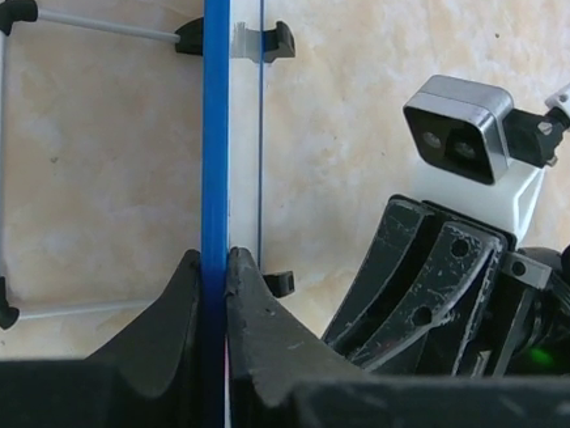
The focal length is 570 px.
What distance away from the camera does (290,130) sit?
377 mm

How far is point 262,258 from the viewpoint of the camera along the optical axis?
0.365 meters

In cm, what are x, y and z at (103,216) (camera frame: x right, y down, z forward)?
(-9.9, 0.1, 29.9)

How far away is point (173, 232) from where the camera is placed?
326mm

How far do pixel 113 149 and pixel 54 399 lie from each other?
285mm

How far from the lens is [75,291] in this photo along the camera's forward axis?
0.291 m

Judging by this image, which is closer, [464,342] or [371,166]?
[464,342]

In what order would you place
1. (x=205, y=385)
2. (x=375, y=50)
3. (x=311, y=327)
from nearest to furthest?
(x=205, y=385), (x=311, y=327), (x=375, y=50)

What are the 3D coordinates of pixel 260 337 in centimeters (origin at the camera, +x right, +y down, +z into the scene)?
(-0.4, 1.9, 8.9)

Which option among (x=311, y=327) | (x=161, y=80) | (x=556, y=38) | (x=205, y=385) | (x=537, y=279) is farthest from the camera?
(x=556, y=38)

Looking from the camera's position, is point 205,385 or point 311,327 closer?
point 205,385

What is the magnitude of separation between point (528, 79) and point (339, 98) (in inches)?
9.44

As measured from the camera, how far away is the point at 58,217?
0.284 metres

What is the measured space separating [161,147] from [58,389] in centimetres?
29.7

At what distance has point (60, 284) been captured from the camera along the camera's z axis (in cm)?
28.6

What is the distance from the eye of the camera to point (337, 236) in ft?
1.330

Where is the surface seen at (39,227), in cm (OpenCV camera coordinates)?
(-12.6, 0.7, 27.8)

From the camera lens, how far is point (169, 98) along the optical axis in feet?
1.053

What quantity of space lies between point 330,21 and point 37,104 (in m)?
0.213

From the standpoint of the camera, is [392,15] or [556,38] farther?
[556,38]

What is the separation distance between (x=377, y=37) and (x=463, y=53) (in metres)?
0.102

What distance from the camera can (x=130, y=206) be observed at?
12.15 inches

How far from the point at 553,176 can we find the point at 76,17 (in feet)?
1.549
